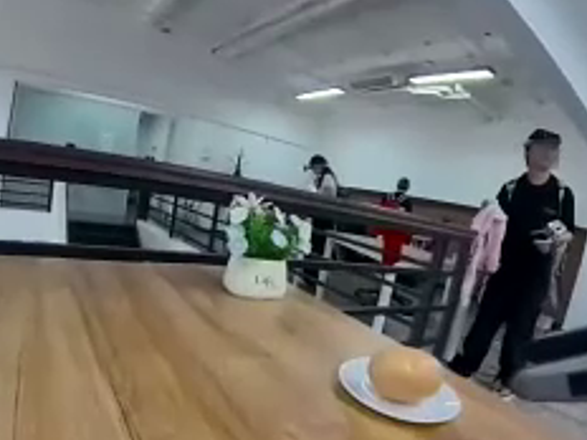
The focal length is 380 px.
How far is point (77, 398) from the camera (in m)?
0.32
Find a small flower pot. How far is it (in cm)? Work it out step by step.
Location: (254, 279)
Endpoints: (223, 276), (287, 276)
Size in pixels = 287 − 223 = 64 px
Real size ≈ 12.3 cm
Distance from the camera = focal length × real size ÷ size in pixels = 380 × 12.3 ÷ 64 = 73.0 cm
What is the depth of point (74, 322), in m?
0.46
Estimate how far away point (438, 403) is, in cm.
42.1
